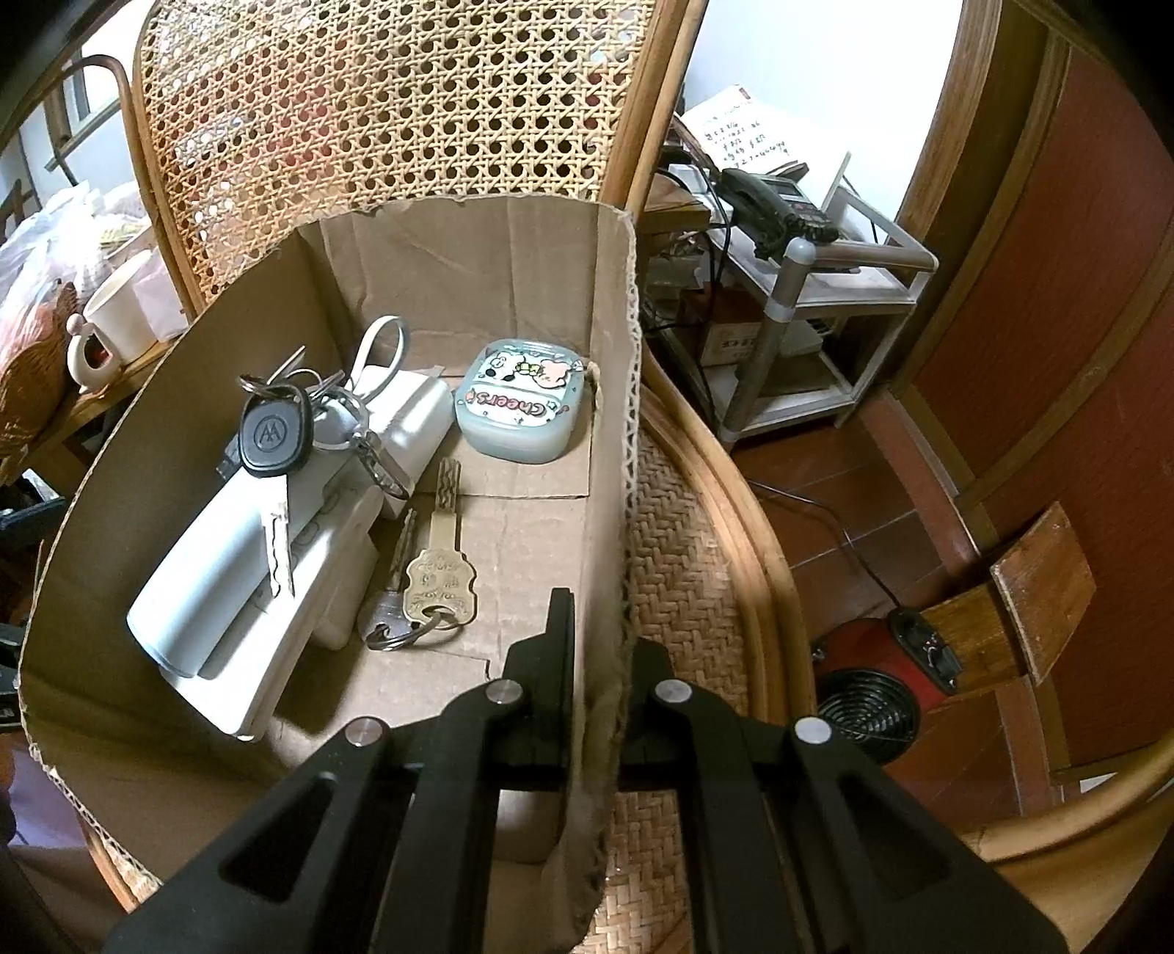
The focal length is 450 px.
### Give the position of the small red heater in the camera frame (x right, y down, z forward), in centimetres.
[35.0, 22.1, 41.3]

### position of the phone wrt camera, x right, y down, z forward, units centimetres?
[24.6, -35.0, 45.4]

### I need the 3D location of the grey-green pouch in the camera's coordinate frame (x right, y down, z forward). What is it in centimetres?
[-2.7, -3.4, 19.3]

